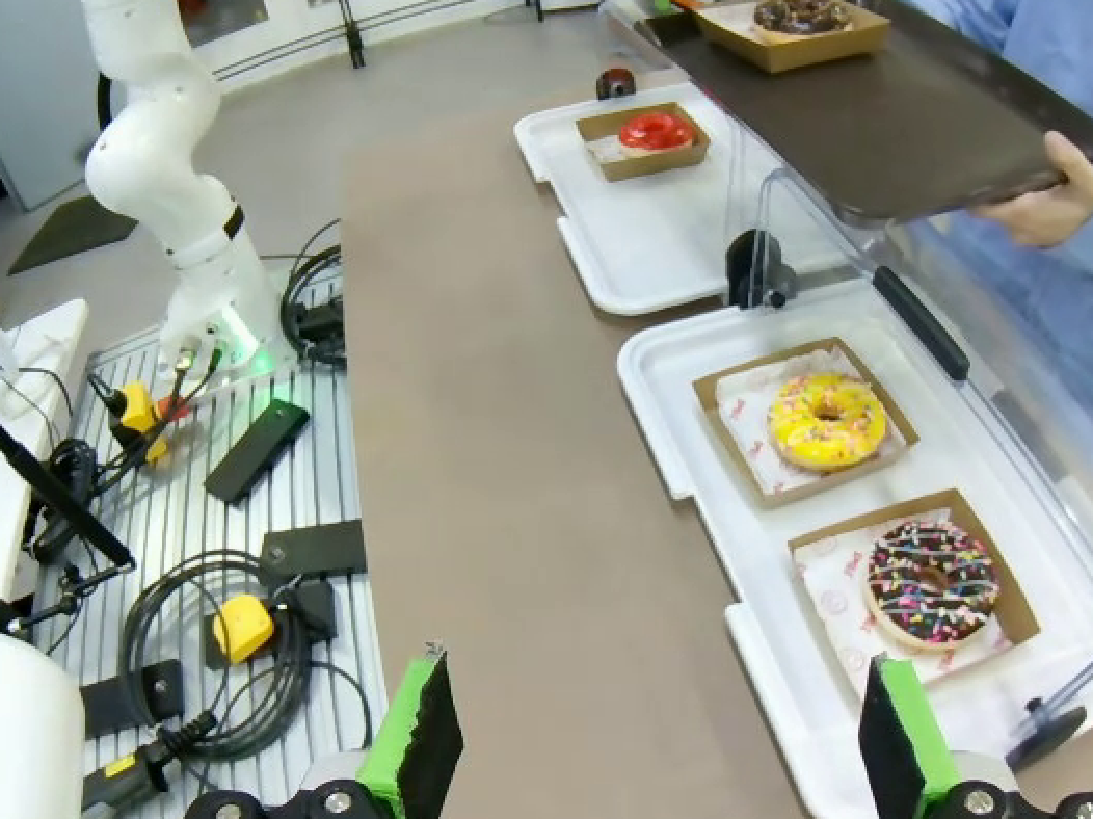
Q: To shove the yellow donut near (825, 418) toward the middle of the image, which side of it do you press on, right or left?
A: Right
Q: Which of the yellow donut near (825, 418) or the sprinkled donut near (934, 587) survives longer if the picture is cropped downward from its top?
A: The sprinkled donut
